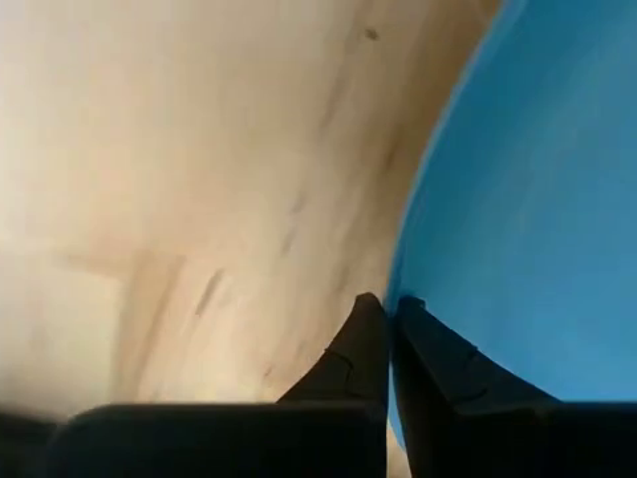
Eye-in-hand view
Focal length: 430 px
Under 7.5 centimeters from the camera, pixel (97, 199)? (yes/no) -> No.
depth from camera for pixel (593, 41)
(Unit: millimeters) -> 96 millimeters.
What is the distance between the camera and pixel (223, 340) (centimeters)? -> 17.4 centimeters.
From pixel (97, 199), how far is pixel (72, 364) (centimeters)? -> 8.6 centimeters.
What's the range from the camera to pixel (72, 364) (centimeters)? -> 18.7 centimeters.
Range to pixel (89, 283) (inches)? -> 6.4 inches.
